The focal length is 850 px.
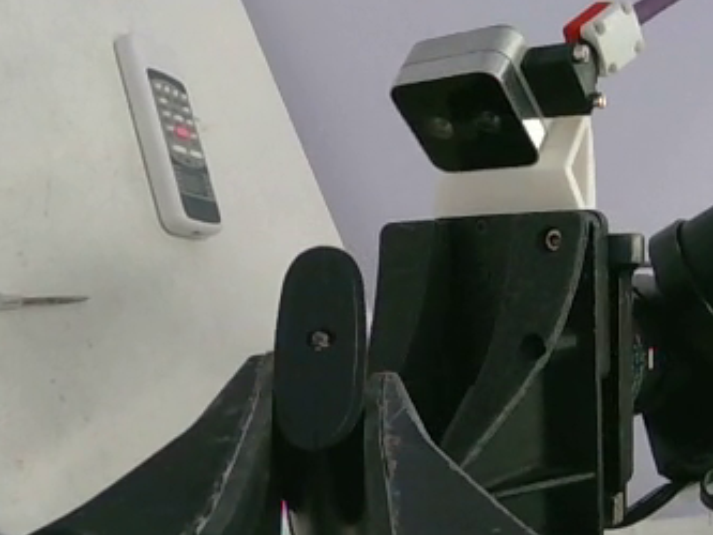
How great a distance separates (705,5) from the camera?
0.702 meters

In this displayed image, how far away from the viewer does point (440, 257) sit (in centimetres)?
26.5

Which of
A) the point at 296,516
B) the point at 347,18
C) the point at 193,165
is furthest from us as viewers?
the point at 347,18

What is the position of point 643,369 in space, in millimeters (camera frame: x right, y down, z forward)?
(99, 35, 290)

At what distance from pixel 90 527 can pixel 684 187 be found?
74.4 cm

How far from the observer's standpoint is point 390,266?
26.8cm

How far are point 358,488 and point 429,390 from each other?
0.130 metres

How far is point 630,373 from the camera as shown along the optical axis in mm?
268

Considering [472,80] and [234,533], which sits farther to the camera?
[472,80]

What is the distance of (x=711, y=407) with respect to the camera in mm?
314

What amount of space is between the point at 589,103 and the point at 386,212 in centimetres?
54.8

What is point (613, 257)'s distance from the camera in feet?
0.818

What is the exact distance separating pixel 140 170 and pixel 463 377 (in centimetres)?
31.6

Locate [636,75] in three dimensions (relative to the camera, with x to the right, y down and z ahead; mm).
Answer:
(241, -165, 728)

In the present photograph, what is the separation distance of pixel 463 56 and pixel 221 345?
12.70 inches

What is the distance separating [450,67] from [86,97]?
0.298 m

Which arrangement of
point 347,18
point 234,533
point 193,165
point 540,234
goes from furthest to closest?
1. point 347,18
2. point 193,165
3. point 540,234
4. point 234,533

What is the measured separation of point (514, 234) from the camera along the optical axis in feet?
0.816

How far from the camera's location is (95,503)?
0.279 ft

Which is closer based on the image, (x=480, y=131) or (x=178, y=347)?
(x=480, y=131)

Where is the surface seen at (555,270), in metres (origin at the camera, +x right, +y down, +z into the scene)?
(0.055, 0.001, 0.235)

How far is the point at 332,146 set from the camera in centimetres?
80.5

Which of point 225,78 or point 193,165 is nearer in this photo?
point 193,165
